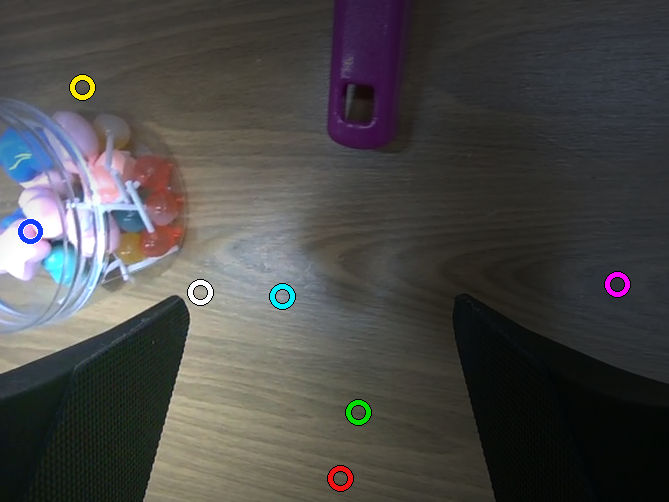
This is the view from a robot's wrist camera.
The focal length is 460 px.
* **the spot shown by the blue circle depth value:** 18.5 cm.
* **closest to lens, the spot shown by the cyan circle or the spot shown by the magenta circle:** The spot shown by the magenta circle.
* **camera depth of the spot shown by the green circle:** 19.9 cm.
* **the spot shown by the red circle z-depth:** 21.0 cm.
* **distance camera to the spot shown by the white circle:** 21.1 cm.
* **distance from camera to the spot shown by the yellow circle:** 20.5 cm.
